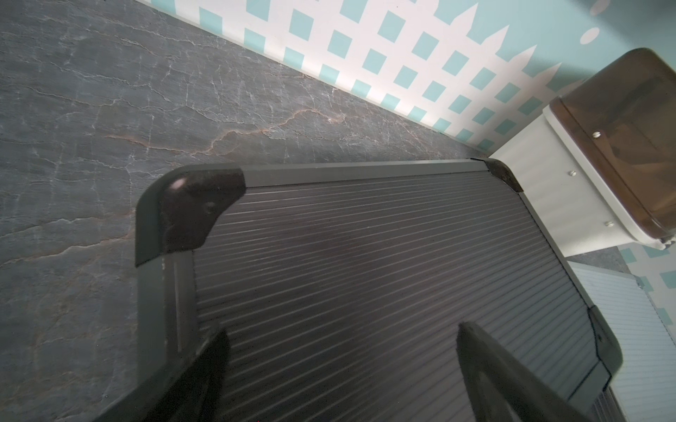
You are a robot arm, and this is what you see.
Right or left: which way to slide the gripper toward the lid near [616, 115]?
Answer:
Right
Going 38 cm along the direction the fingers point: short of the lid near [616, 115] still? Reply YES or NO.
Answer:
NO
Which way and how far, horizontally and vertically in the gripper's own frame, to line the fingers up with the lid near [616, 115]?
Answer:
Right: 30.7 cm and up: 5.3 cm
